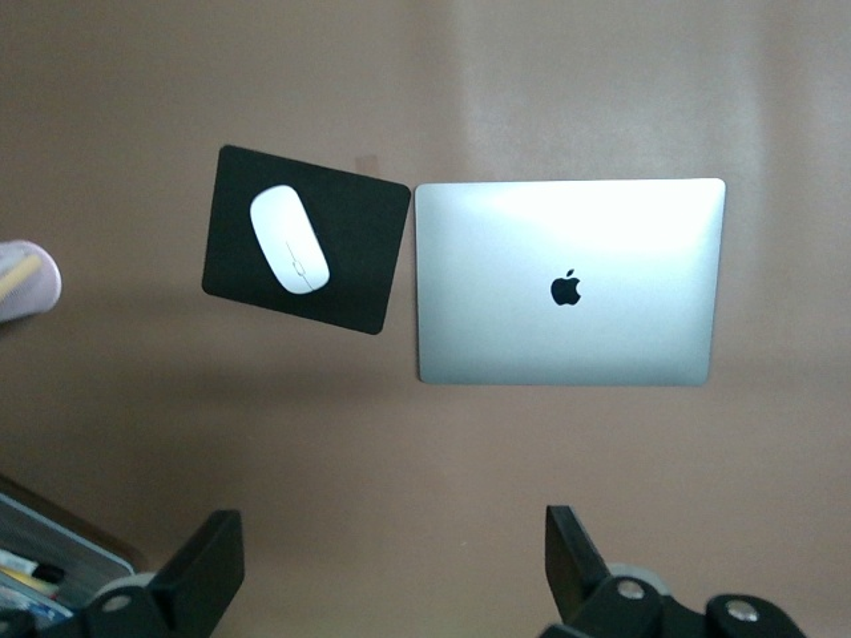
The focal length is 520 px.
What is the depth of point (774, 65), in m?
0.476
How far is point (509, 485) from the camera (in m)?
0.587
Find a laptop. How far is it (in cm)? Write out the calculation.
Pixel: (553, 282)
Edges: (418, 281), (716, 281)
Size in pixels = 716 − 418 = 298 px
Actual size ≈ 30.3 cm
Depth = focal length × actual size / size in pixels = 520 × 30.3 / 298 = 52.9 cm
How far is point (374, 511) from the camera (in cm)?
60.8
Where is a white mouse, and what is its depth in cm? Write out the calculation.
Pixel: (285, 233)
Edges: (267, 190), (309, 291)
Size in pixels = √((309 − 267)² + (291 − 190)²) = 109 px
Actual size ≈ 11.1 cm
Depth = focal length × actual size / size in pixels = 520 × 11.1 / 109 = 53.0 cm
